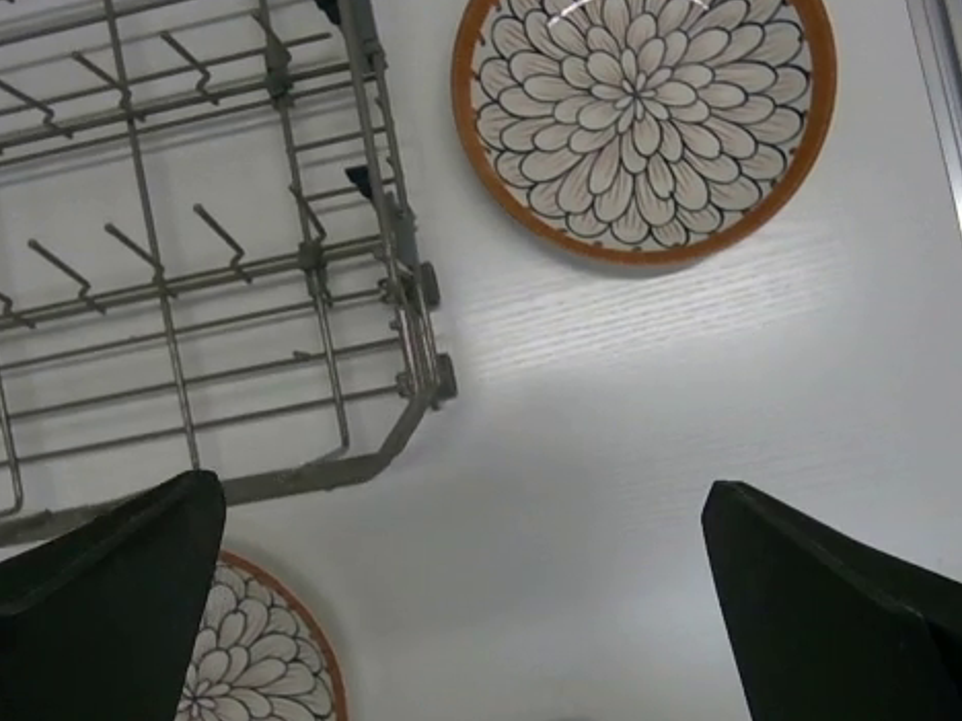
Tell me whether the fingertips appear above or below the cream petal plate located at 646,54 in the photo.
Below.

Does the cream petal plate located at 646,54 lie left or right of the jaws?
Right.

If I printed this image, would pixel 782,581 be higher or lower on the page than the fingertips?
Lower.

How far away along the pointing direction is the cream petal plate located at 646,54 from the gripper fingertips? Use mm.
Approx. 365 mm.

